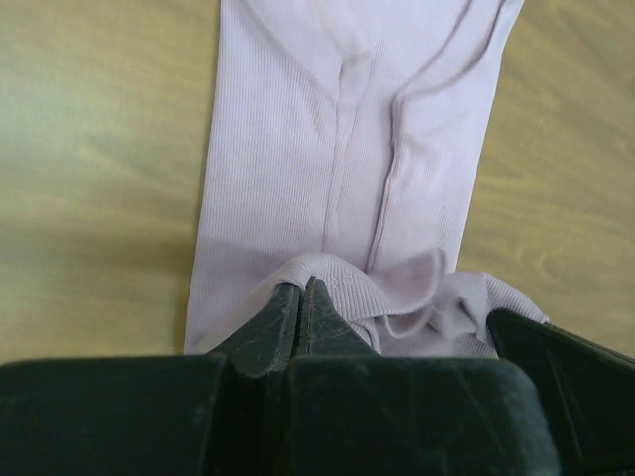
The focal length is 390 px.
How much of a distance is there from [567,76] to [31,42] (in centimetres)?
39.5

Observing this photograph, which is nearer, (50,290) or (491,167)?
(50,290)

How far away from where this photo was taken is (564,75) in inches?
13.45

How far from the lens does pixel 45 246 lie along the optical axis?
18.7 centimetres

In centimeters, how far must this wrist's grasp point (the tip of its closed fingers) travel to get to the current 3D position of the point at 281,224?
9.4

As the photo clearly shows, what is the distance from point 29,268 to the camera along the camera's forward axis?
18.5 cm

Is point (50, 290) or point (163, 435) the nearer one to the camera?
point (163, 435)

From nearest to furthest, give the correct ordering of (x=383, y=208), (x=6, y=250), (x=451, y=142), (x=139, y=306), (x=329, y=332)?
(x=329, y=332), (x=6, y=250), (x=139, y=306), (x=383, y=208), (x=451, y=142)

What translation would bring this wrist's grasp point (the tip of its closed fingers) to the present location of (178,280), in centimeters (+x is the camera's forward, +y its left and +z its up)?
(6.7, 7.4, -0.4)

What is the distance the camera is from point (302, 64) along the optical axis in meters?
0.228

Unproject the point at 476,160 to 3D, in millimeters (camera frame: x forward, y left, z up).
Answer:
(306, -124, 66)

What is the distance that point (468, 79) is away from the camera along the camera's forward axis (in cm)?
29.1

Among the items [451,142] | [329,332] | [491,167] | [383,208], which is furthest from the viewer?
[491,167]

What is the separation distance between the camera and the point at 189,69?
0.204 metres

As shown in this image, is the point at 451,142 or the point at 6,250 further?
the point at 451,142

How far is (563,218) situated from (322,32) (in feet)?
0.946

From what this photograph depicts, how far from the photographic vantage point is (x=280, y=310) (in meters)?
0.105

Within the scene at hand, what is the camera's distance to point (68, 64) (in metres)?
0.181

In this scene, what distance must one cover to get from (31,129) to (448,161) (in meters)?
0.258

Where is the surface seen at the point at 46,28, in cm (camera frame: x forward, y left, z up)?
(17.5, 12.5, 9.8)

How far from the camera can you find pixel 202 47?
206 mm

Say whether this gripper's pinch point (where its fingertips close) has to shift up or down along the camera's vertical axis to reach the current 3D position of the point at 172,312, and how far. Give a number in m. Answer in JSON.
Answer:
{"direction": "down", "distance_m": 0.023}

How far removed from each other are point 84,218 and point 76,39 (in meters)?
0.085

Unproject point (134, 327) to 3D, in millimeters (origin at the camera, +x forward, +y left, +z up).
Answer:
(210, 101, -46)

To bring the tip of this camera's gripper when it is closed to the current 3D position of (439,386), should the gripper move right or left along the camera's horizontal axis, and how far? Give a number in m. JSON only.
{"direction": "right", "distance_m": 0.016}

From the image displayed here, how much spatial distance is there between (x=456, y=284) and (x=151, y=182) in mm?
171

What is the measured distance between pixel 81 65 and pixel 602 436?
0.897 ft
